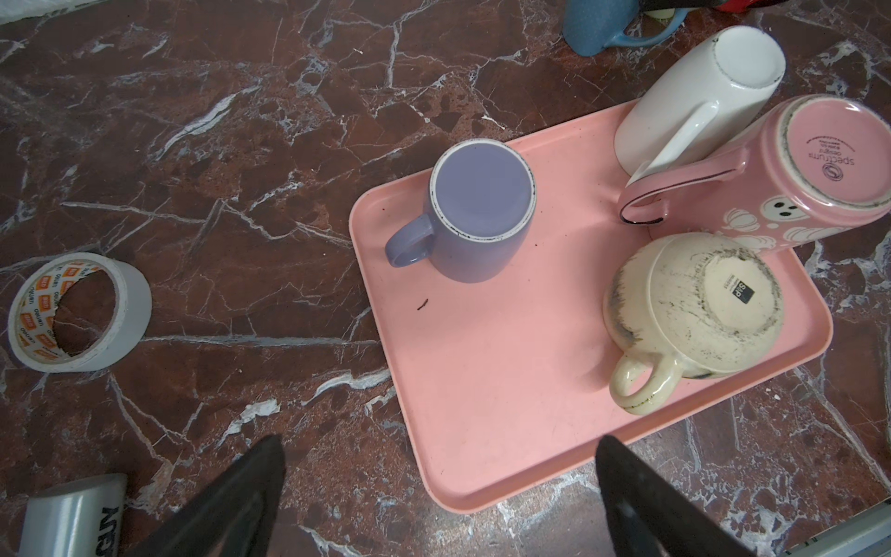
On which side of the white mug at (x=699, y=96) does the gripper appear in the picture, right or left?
left

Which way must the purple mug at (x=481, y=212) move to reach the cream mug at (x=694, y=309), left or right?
right

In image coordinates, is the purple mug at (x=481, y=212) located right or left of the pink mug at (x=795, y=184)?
left

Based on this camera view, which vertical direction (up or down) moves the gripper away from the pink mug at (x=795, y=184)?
down

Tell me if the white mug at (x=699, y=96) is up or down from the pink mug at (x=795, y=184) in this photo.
up

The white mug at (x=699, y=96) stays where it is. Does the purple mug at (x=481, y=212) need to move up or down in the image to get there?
up

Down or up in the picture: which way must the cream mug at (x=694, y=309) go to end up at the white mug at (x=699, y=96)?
up

